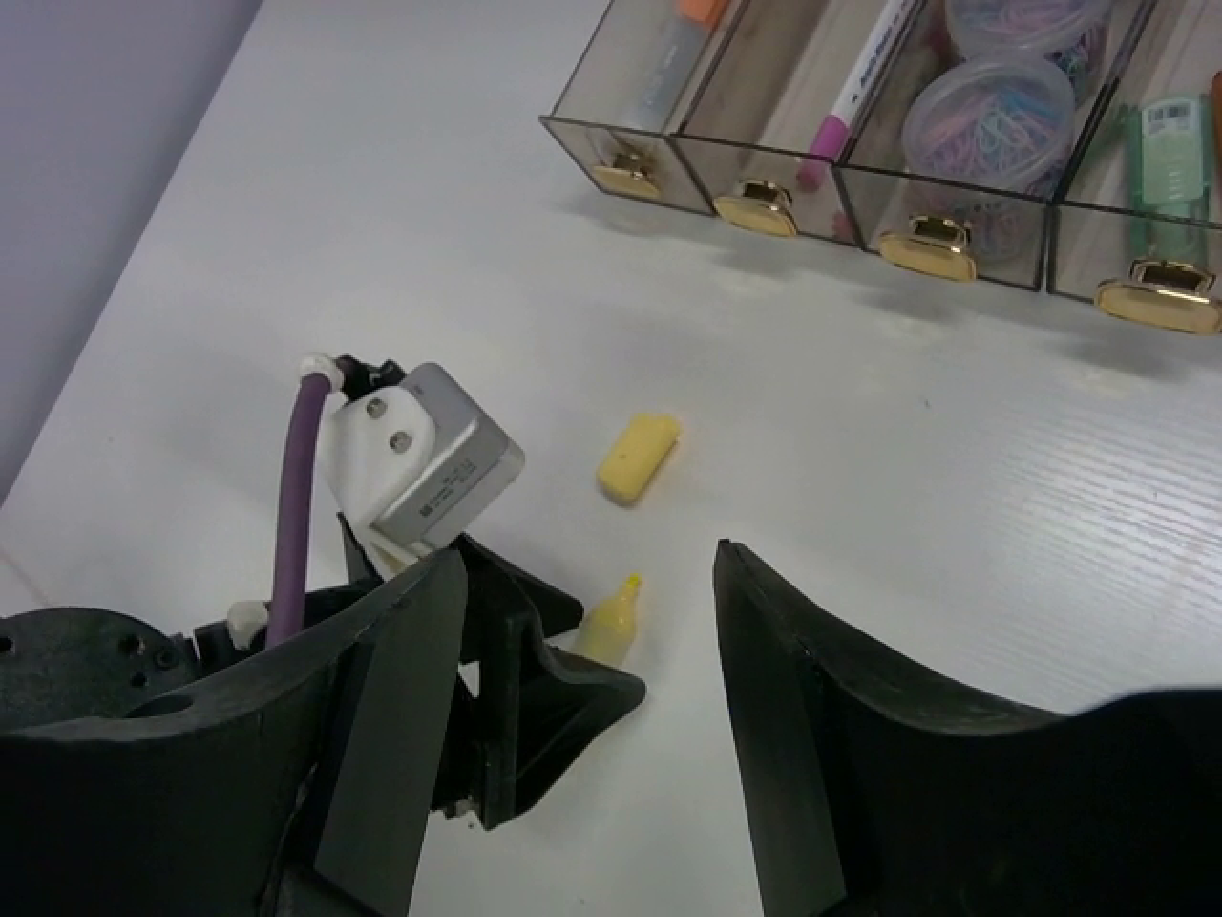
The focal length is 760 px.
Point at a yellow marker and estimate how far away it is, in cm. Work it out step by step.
Position in the image: (631, 467)
Edge pixels: (610, 495), (663, 415)
Size in pixels = sqrt((663 - 610)**2 + (495 - 415)**2) = 96 px
True size ~ 4.4 cm
Depth = focal length * true size / size in pixels = 760 * 4.4 / 96 = 34.8 cm
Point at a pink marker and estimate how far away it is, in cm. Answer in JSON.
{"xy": [833, 132], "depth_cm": 35.7}
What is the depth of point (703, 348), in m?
0.370
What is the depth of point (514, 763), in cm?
24.7
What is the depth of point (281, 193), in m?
0.578
